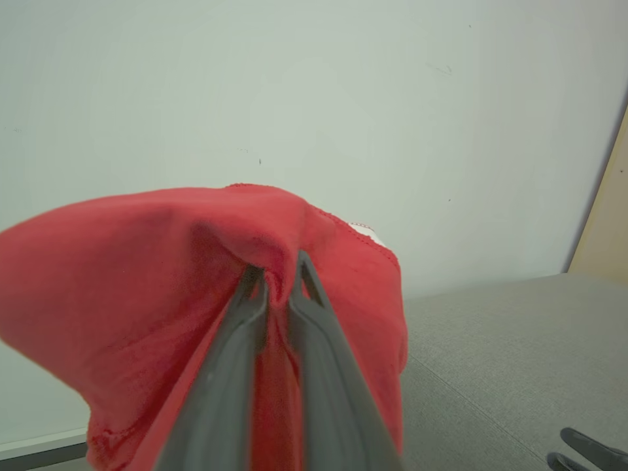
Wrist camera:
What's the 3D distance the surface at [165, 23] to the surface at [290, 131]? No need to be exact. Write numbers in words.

Ten inches.

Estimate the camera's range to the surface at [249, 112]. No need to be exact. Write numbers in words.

Twenty-one inches.

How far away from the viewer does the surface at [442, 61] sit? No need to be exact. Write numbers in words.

Twenty-nine inches.

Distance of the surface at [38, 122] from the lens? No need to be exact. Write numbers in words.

Fifteen inches.

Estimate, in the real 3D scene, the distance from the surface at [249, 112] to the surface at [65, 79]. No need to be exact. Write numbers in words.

Eleven inches.

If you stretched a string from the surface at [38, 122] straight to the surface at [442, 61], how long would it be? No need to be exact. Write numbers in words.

Thirty inches.

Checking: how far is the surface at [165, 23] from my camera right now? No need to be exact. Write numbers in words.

Seventeen inches.

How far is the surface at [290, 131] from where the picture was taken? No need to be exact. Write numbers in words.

Twenty-three inches.

